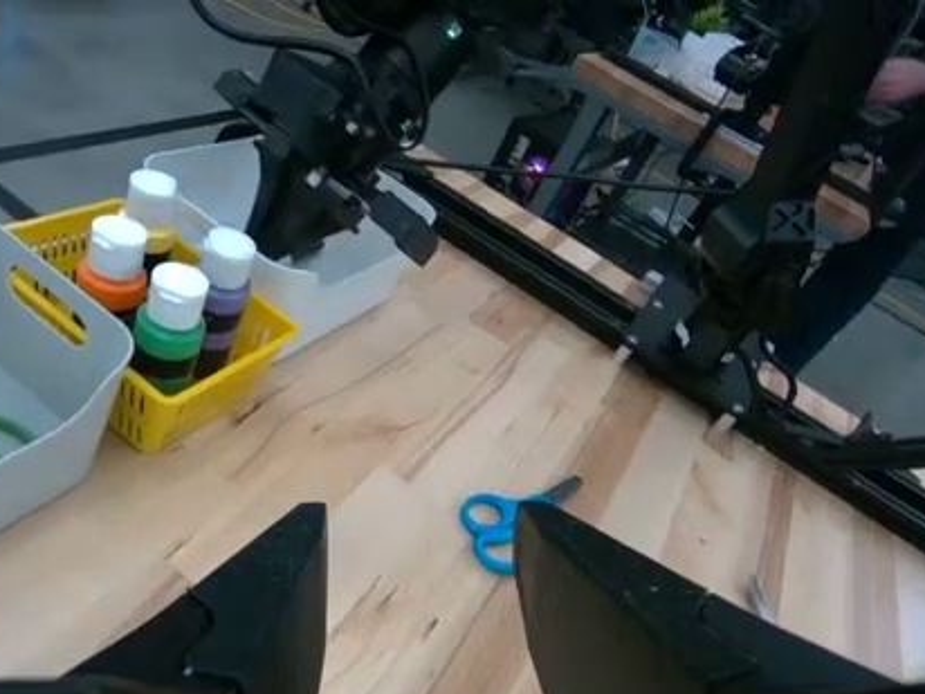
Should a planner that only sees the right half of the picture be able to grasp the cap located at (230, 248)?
No
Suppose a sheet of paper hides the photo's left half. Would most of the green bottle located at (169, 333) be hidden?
Yes
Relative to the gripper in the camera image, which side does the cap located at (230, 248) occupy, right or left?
Left
